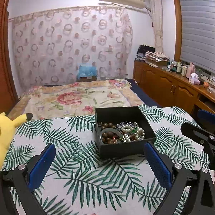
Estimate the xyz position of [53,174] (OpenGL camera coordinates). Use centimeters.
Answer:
(-11.6, -14.5, -18.5)

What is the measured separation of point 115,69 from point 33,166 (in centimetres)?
220.5

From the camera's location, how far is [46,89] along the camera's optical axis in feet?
3.996

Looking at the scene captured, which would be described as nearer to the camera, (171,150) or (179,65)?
(171,150)

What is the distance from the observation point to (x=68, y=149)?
24.7 cm

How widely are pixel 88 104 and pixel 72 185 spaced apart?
0.831 metres

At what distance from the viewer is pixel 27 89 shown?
1.776m

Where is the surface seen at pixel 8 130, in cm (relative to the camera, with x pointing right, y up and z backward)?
(-54.8, -12.0, -42.1)

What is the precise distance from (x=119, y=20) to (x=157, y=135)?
2.176 metres

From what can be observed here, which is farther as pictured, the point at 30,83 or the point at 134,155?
the point at 30,83

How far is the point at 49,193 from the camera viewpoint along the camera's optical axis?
146 millimetres

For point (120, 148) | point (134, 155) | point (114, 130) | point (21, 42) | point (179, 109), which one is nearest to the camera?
point (120, 148)

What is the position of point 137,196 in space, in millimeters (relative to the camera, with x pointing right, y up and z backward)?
(64, -173, -158)

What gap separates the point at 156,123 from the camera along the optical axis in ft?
1.149

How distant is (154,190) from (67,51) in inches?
82.93

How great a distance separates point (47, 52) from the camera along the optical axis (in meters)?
1.584

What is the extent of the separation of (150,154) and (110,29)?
2.180 metres

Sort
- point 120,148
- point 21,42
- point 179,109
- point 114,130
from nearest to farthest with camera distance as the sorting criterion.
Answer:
point 120,148 < point 114,130 < point 179,109 < point 21,42

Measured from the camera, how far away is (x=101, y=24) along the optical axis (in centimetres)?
159.8

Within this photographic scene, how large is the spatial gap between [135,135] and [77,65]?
77.17 inches

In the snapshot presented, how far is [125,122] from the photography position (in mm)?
326

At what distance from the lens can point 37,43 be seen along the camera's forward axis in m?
1.412

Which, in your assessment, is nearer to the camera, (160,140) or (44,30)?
(160,140)
